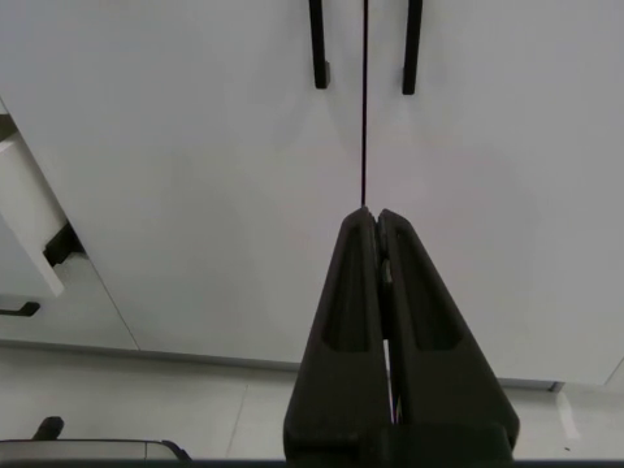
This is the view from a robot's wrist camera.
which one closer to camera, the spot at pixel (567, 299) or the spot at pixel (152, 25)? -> The spot at pixel (152, 25) is nearer the lens.
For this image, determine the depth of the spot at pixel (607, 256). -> 0.484 m from the camera.
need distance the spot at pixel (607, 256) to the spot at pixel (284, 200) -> Roughly 0.395 m in a straight line.
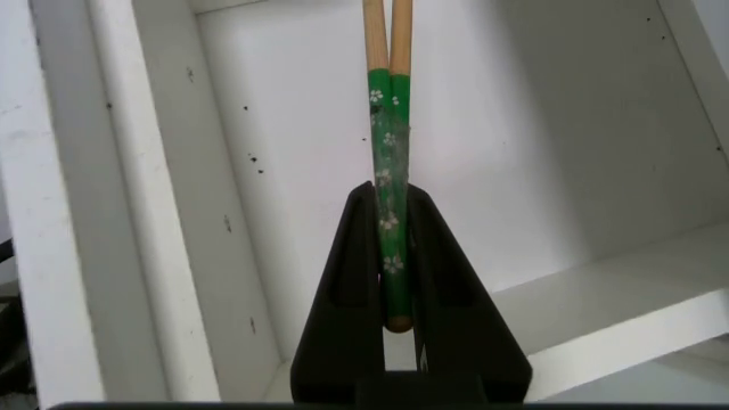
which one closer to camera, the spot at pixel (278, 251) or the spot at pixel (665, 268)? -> The spot at pixel (665, 268) is nearer the lens.
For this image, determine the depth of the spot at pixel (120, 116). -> 0.162 m from the camera.
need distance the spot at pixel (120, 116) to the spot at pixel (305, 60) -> Roughly 0.173 m in a straight line.
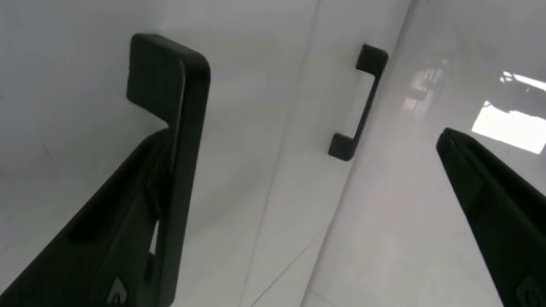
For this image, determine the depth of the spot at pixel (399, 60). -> 0.459 m from the camera.
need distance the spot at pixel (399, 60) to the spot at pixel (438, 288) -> Roughly 0.345 m in a straight line.
